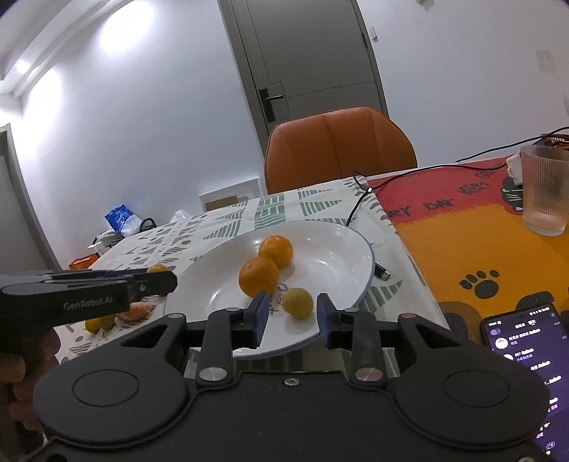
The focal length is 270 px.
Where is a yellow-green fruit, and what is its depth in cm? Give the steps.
Pixel: (297, 302)
Opposite edges: (285, 292), (310, 313)
Apparent span = √((310 - 285)² + (313 - 292)²) = 33 px
True span ≈ 2.8 cm
Depth = focal length · true span / apparent span = 270 · 2.8 / 33 = 22.9 cm
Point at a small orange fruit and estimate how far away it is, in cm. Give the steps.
Pixel: (259, 273)
Opposite edges: (238, 281), (278, 271)
Apparent span = √((278 - 238)² + (281 - 271)²) = 41 px
True span ≈ 4.1 cm
Depth = focal length · true span / apparent span = 270 · 4.1 / 41 = 27.0 cm
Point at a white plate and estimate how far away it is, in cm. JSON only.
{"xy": [334, 262], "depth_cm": 27.2}
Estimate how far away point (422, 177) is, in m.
0.494
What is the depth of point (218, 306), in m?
0.270
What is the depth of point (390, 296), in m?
0.221
